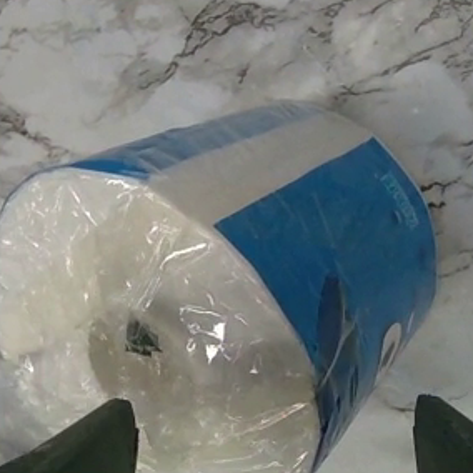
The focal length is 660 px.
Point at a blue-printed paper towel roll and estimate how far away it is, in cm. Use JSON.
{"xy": [225, 273], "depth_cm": 14.1}
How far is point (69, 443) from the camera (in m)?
0.113
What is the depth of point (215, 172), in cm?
15.8
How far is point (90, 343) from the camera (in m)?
0.163
